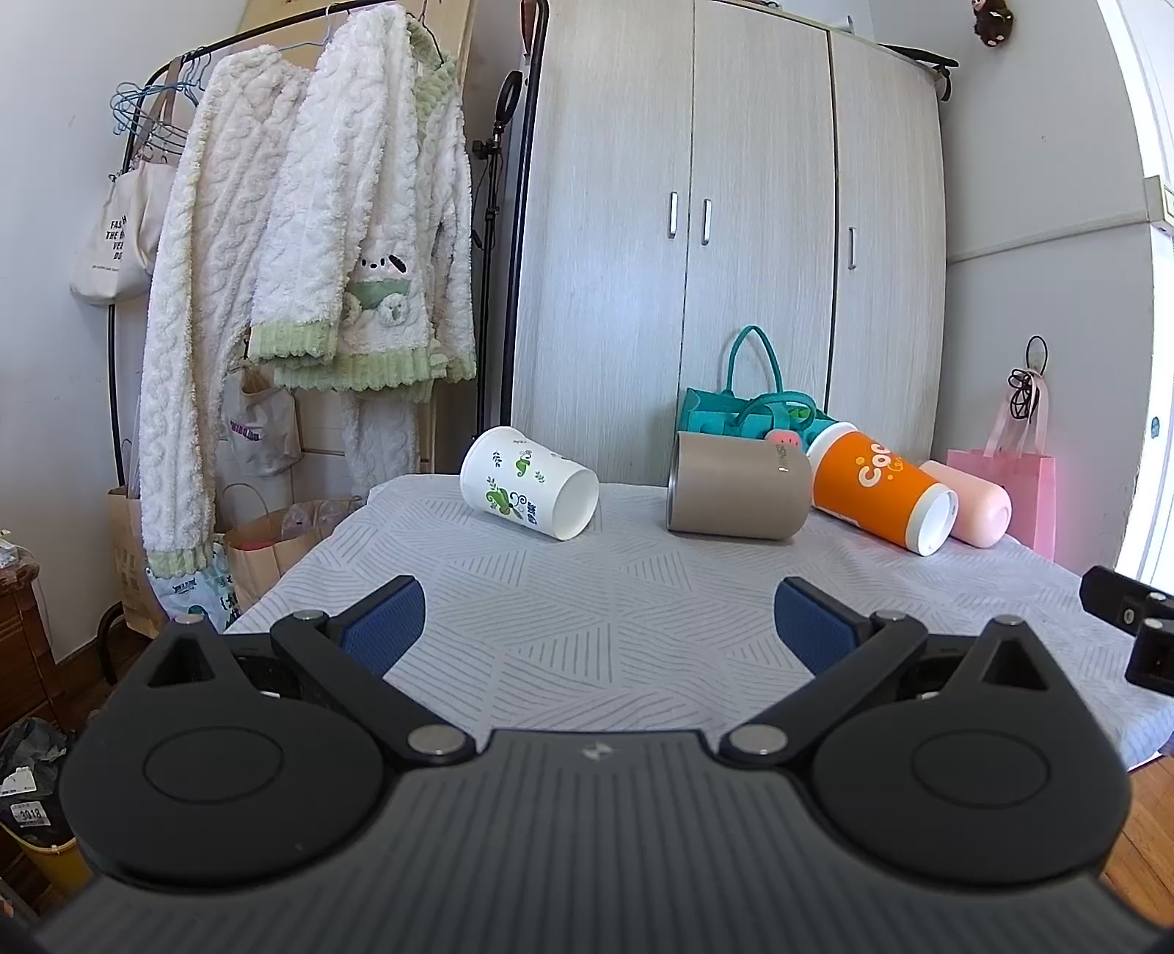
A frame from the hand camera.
Query: Does the tan cup at pixel column 727, row 485 have a width larger than 180mm?
Result: No
Query: Order the teal bag and the orange cup at pixel column 866, row 485 by distance to the camera: which is closest?
Result: It's the orange cup.
Query: How far is the grey wardrobe from where the picture was taken? (in mm)
Result: 1047mm from the camera.
